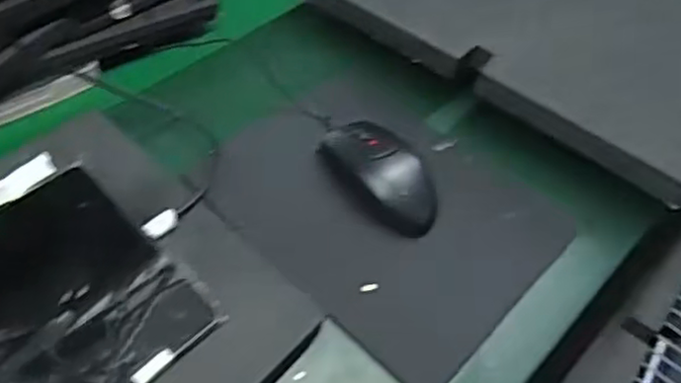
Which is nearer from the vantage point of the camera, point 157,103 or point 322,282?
point 322,282

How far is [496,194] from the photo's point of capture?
1.824 feet

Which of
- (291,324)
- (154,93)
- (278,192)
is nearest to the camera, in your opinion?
(291,324)

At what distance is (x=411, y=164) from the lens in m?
0.54

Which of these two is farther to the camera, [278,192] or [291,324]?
[278,192]

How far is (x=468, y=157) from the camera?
0.58 m

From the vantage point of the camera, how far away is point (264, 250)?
0.48 m

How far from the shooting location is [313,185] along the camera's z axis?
1.720 feet

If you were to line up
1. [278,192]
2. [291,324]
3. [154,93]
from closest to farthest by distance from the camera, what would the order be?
[291,324] < [278,192] < [154,93]

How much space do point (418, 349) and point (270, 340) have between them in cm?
10.4

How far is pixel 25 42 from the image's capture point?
526 mm

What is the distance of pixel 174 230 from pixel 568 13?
19.78 inches

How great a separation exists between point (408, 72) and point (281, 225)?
0.694 feet

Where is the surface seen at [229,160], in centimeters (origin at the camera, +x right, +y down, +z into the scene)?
(-9.0, -2.5, 52.1)

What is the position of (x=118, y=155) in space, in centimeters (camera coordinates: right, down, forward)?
(-17.6, -2.8, 49.9)

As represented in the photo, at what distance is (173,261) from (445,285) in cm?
20.0

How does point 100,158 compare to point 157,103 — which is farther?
point 157,103

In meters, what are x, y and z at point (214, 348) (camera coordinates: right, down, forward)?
(-0.083, 0.103, 0.432)

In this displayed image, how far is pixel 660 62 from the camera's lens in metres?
0.67

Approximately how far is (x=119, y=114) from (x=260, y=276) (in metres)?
0.19

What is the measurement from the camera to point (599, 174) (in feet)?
1.85

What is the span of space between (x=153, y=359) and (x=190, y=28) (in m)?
0.35

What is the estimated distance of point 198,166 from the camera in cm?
50.9
